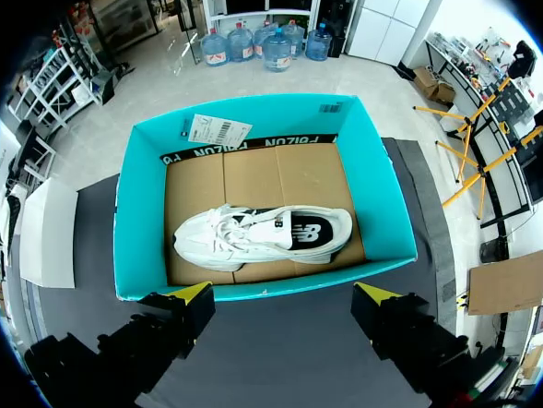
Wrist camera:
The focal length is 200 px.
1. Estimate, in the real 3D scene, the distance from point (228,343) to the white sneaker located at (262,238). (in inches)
9.0 inches
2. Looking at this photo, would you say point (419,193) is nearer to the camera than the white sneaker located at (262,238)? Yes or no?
no
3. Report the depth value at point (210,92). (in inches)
61.6 inches
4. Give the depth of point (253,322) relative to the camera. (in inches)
11.9 inches
